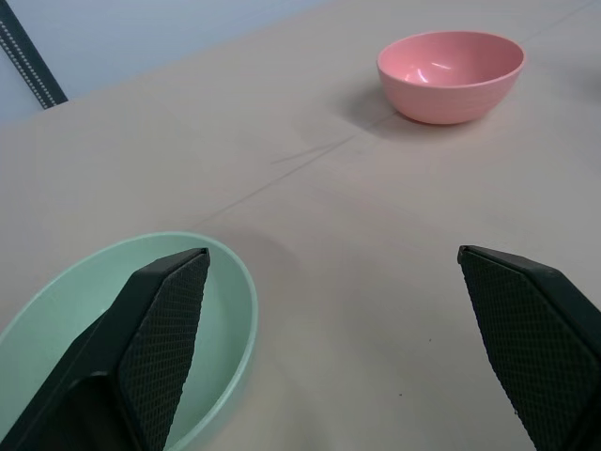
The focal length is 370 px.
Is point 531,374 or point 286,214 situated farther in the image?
point 286,214

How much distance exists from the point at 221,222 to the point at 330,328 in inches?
5.61

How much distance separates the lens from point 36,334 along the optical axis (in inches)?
8.68

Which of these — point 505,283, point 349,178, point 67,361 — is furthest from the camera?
point 349,178

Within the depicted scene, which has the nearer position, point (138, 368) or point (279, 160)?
point (138, 368)

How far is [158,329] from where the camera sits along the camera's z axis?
6.7 cm

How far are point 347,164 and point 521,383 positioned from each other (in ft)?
0.96

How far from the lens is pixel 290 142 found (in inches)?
15.60

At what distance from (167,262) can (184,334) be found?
0.02 meters

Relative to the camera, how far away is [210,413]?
170mm

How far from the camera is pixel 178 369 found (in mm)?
78

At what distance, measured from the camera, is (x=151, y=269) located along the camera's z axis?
0.08 meters

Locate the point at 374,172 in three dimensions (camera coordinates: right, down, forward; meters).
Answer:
(0.067, -0.050, 0.337)

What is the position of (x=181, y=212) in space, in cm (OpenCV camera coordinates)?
(-10.8, -1.3, 33.8)

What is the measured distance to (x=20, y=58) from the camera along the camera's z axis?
0.73 m

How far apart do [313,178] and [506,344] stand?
0.905ft

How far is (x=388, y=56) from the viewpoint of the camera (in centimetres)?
39.4

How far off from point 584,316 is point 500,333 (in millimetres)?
21

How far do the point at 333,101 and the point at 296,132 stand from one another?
75 mm

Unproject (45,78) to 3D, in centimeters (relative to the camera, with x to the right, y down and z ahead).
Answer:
(-53.9, -31.6, 77.3)

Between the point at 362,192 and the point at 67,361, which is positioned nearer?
the point at 67,361

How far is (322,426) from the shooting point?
0.19 meters

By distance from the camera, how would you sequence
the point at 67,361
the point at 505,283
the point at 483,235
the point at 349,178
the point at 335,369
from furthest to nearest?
1. the point at 349,178
2. the point at 483,235
3. the point at 335,369
4. the point at 505,283
5. the point at 67,361
